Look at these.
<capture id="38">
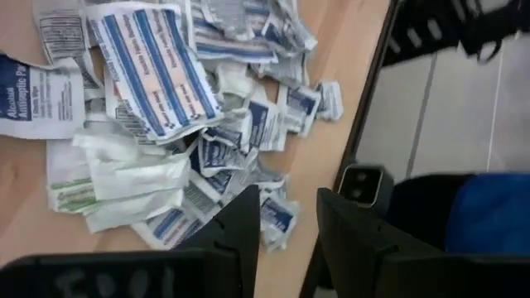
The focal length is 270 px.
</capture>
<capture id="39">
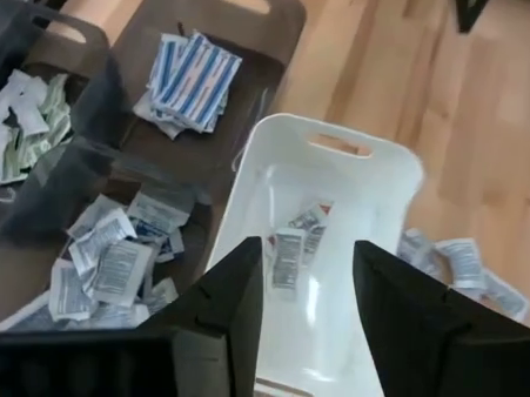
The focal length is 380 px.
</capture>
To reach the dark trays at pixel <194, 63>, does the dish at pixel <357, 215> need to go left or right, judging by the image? left
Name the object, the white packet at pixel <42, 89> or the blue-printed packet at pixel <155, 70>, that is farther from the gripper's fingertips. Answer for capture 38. white packet
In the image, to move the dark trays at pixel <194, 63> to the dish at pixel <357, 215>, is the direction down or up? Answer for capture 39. down
